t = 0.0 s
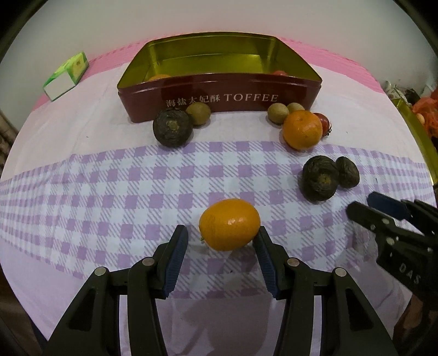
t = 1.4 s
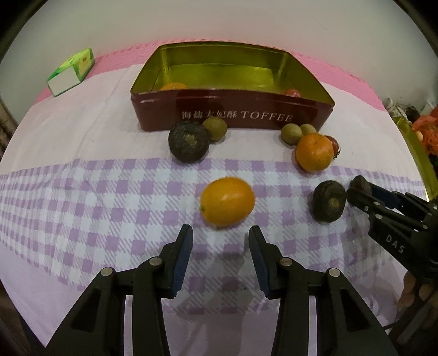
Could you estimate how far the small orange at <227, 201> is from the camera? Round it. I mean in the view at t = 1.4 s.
Around 11 centimeters
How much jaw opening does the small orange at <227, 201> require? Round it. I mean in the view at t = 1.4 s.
Around 4 centimeters
